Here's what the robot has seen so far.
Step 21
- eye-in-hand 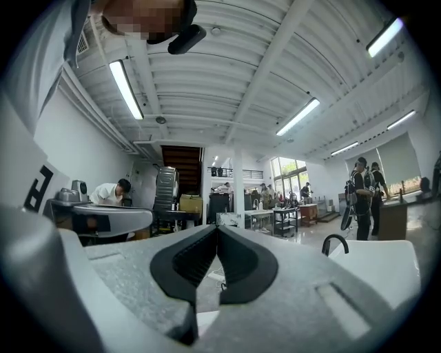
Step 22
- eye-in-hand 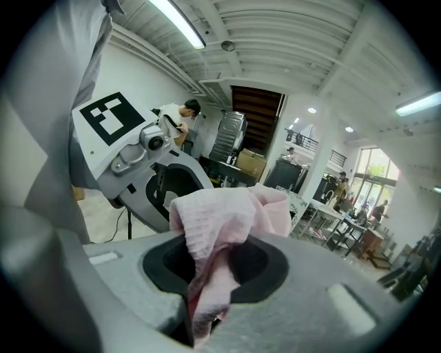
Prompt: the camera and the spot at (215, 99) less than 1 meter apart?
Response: Nope

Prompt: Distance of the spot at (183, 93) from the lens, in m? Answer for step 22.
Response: 2.53 meters, roughly.

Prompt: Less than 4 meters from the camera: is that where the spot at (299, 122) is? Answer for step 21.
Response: Yep

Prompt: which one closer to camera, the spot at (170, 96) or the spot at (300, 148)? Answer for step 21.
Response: Going with the spot at (170, 96).

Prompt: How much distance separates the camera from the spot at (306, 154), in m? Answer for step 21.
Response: Somewhere near 3.67 meters.

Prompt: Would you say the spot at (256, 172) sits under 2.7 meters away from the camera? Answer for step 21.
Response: Nope

